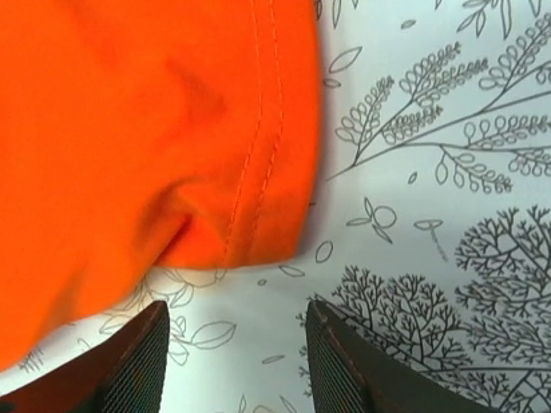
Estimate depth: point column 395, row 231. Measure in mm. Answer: About 135 millimetres from the camera.
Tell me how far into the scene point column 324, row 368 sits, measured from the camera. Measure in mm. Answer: 115 millimetres or so.
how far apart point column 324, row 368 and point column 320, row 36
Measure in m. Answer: Looks like 0.078 metres.
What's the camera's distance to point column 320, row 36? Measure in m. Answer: 0.131 metres or so.
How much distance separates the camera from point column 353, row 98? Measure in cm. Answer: The camera is 13.1 centimetres from point column 353, row 98.
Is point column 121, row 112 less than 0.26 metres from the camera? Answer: yes
